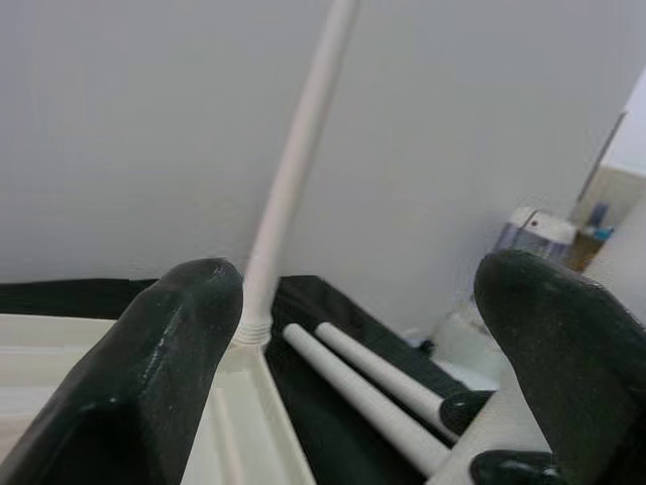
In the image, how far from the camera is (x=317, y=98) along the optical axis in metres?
0.397

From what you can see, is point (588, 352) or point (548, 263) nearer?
point (588, 352)

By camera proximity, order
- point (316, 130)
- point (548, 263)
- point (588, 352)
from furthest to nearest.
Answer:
point (316, 130) → point (548, 263) → point (588, 352)

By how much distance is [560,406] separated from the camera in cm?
7.3

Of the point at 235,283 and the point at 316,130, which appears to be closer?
the point at 235,283

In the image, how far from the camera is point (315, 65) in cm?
39.7

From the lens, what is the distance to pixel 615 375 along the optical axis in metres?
0.060

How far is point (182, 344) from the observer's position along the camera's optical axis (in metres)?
0.068

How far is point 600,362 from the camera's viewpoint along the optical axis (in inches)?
2.49

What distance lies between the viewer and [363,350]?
19.43 inches

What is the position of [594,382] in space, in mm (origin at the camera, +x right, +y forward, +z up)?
(42, 64, -22)

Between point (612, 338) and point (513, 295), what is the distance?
24 millimetres

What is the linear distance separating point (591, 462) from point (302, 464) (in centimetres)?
29.1

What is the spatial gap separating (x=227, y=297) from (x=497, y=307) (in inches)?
2.43

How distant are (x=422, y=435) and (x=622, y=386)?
36.1 cm

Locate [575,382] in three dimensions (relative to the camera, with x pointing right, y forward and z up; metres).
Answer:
(0.042, 0.069, -0.024)

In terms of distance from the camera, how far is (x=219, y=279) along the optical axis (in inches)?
3.53

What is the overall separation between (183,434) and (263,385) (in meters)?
0.337

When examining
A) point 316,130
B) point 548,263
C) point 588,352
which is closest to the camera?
point 588,352

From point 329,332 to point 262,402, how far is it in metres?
0.166

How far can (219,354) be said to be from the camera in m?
0.091

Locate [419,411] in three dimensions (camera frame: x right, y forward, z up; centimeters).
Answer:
(9.4, 41.6, -17.3)

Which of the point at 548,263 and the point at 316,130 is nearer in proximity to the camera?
the point at 548,263
